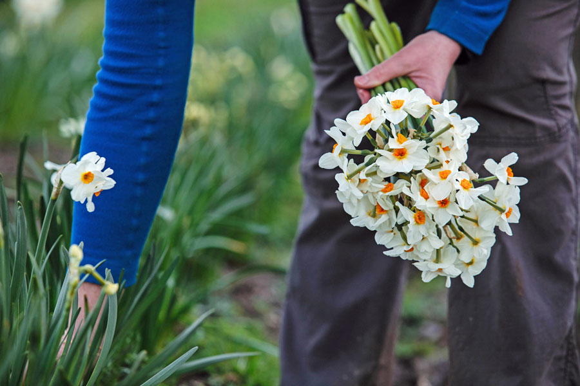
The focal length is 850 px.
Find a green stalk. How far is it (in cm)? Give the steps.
Pixel: (47, 221)
Opposite edges: (35, 261), (59, 175)
Size in the image = √((59 − 35)² + (261 − 175)²) = 89 px
True size ≈ 8.7 cm
Distance = focal length × true size ÷ size in the image = 850 × 8.7 ÷ 89 = 83.1 cm
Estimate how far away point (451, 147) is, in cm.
80.7
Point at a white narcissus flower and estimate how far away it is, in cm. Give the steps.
Pixel: (87, 179)
Opposite edges: (76, 201), (98, 156)
Size in the image = √((98 − 76)² + (201 − 156)²) = 50 px
True size ≈ 4.7 cm
Distance = focal length × true size ÷ size in the image = 850 × 4.7 ÷ 50 = 79.9 cm
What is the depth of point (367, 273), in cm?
107.3
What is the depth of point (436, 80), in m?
0.895
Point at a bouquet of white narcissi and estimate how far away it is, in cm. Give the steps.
Pixel: (421, 184)
Opposite edges: (352, 111), (489, 254)
Size in the image = √((489 − 352)² + (254 − 111)²) = 198 px
True size ≈ 18.8 cm
Distance = focal length × true size ÷ size in the image = 850 × 18.8 ÷ 198 = 80.7 cm
